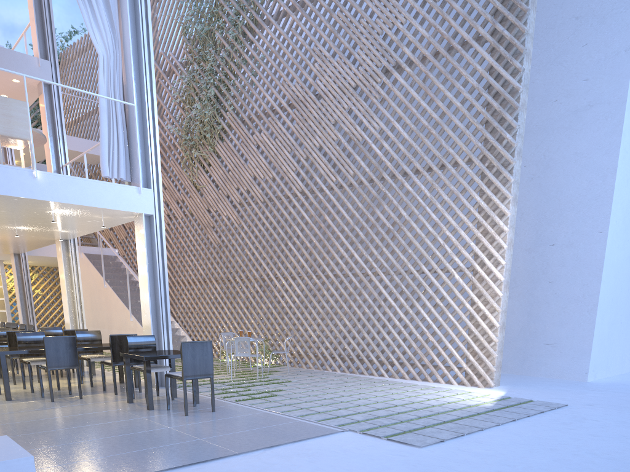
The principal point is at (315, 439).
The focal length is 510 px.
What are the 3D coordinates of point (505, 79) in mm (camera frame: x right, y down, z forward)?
(1328, -2511, 3530)

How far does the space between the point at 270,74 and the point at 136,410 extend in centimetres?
380

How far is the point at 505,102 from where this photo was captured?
11.7ft

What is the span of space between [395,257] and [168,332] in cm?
296

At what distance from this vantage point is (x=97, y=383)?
4039 mm

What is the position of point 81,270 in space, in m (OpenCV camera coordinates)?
(-3.15, -2.28, 6.83)

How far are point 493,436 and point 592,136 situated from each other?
3147 millimetres

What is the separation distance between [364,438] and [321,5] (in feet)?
13.9

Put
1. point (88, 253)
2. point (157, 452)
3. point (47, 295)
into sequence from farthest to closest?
point (47, 295) → point (88, 253) → point (157, 452)

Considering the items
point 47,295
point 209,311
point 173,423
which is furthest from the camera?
point 47,295

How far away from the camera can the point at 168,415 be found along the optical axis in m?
2.88

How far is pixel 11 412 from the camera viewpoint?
2.92 m

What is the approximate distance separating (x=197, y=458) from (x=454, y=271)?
284 centimetres

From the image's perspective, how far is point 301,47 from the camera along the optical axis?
15.0 ft

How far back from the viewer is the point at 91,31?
3204 mm

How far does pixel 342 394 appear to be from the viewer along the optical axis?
361 cm

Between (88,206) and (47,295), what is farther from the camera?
(47,295)

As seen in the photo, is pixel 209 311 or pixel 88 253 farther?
pixel 88 253

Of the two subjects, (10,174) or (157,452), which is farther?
(10,174)

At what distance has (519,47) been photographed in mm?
3374

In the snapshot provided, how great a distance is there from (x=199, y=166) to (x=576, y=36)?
3.77m

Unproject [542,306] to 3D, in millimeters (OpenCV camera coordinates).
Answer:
(2039, -1185, 4528)

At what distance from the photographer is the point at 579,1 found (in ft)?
12.9
